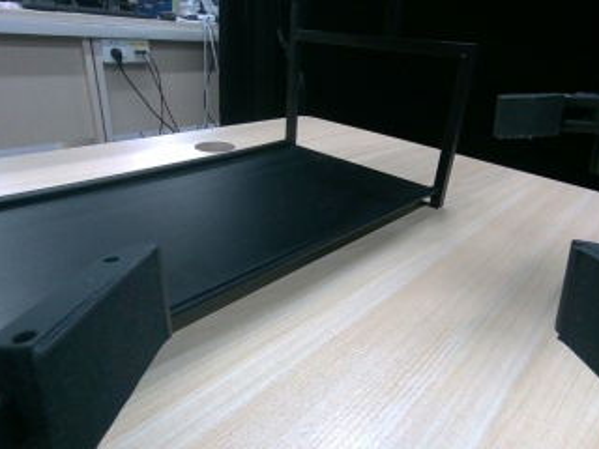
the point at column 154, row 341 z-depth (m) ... 0.089
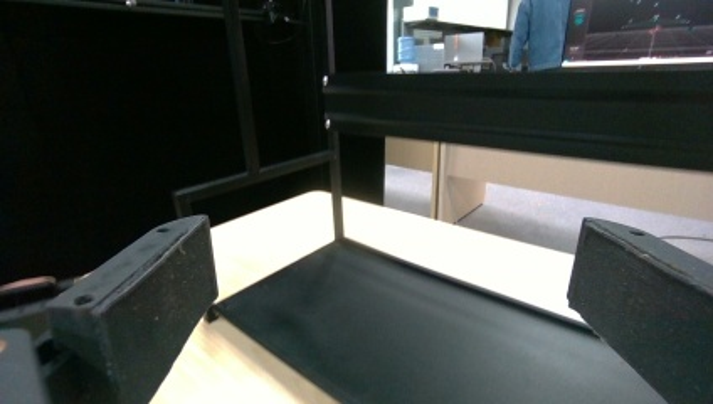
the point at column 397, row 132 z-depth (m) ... 0.360
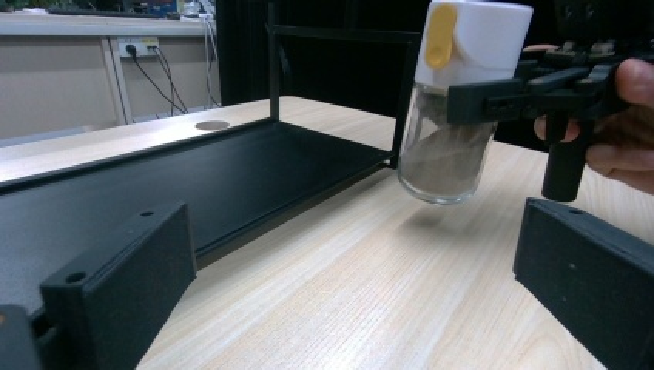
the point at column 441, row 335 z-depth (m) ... 0.187
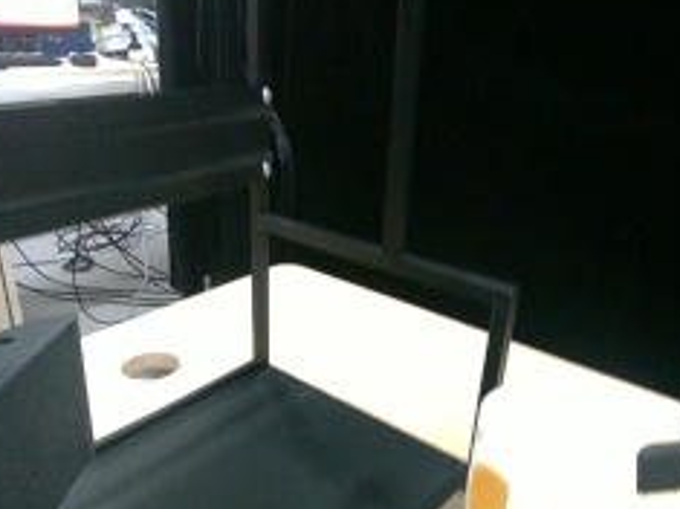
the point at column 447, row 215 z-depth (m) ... 1.267
